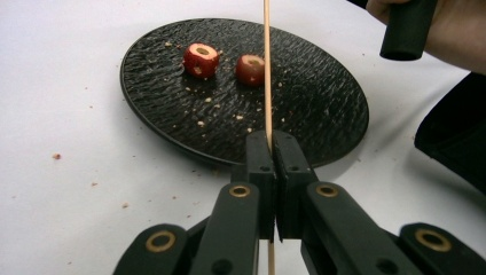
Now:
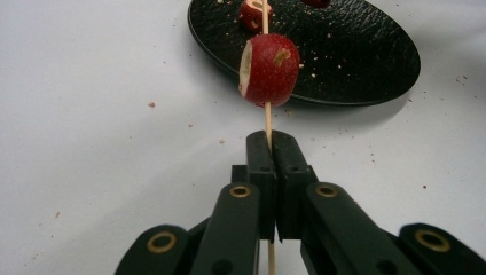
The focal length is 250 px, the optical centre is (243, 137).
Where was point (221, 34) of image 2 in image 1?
[158, 80]
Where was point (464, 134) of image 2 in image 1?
[413, 203]
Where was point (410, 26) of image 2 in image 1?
[373, 77]
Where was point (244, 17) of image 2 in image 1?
[186, 63]
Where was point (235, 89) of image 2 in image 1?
[158, 141]
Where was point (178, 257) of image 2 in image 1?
on the gripper
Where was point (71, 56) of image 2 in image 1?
out of view
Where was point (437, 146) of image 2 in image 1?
[380, 217]
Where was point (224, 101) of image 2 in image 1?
[144, 155]
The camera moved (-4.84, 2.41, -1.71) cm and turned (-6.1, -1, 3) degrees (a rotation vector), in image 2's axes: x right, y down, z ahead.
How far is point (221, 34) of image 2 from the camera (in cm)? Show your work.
Same point in image 1: (158, 80)
Lens distortion: small
Without the rotation = (158, 80) rotated by (6.1, 1, -3) degrees = (157, 56)
Shift in x = 157 - 221 = -64 px
Pixels from centre = 157 - 243 = -86 px
Depth = (focal length * move right - pixels from centre * move ahead) / shift = (250 * (-4.84) - (-86) * (-1.71)) / (-64) = (-1210 - 147.06) / (-64) = -1357.06 / (-64) = 21.2 cm
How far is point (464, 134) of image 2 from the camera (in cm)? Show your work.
Same point in image 1: (413, 203)
Lens distortion: small
Without the rotation = (413, 203) rotated by (6.1, 1, -3) degrees = (418, 167)
Shift in x = 418 - 464 = -46 px
Pixels from centre = 418 - 243 = 175 px
Depth = (focal length * move right - pixels from centre * move ahead) / shift = (250 * (-4.84) - 175 * (-1.71)) / (-46) = (-1210 - (-299.25)) / (-46) = -910.75 / (-46) = 19.8 cm
